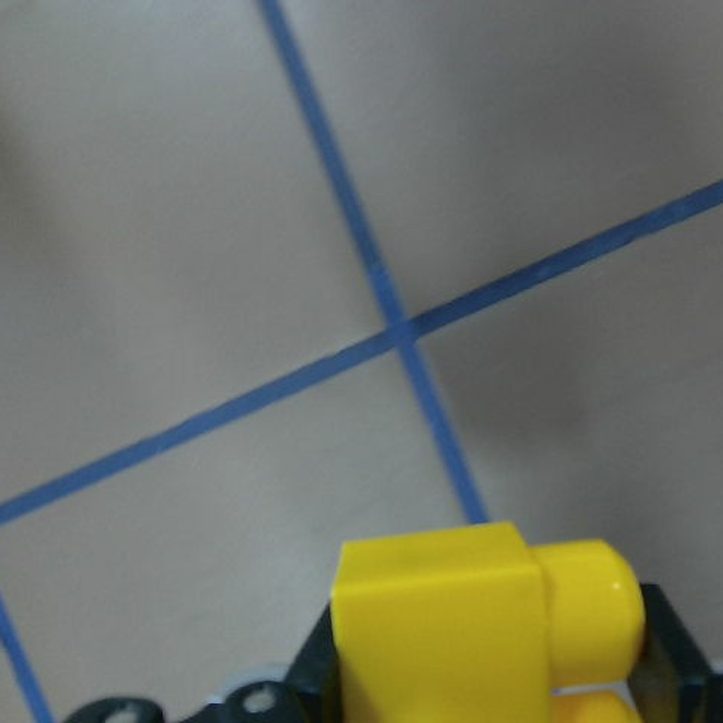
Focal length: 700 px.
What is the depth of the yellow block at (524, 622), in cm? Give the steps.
Real size ≈ 5.8 cm
Endpoints: (333, 622), (642, 622)
Apparent size = 642 − 333 = 309 px
Depth = focal length × real size ÷ apparent size = 700 × 5.8 ÷ 309 = 13.1 cm
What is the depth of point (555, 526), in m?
0.339
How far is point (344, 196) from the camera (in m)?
0.337
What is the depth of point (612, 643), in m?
0.128
